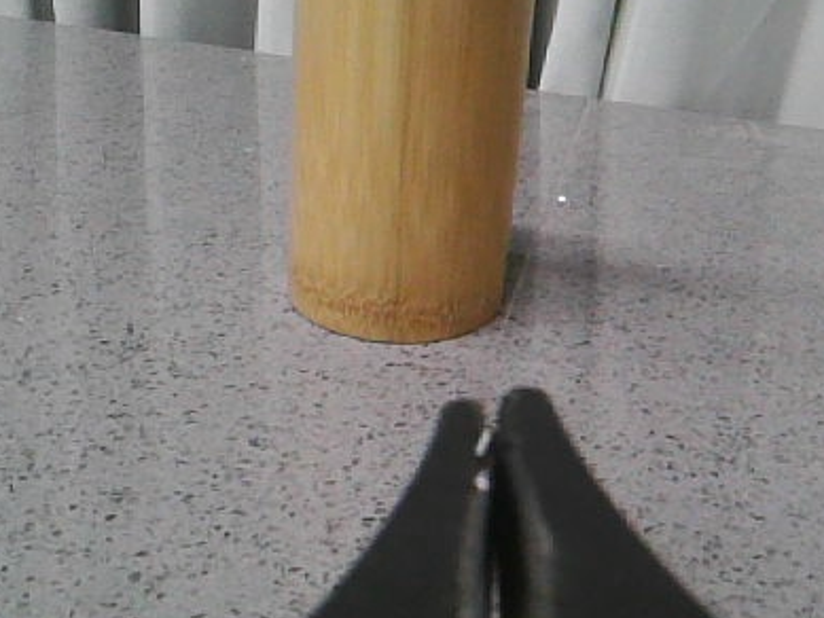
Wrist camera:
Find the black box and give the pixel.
Not visible
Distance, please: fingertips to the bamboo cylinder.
Approximately 215 millimetres
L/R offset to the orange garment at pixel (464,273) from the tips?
No orange garment in view
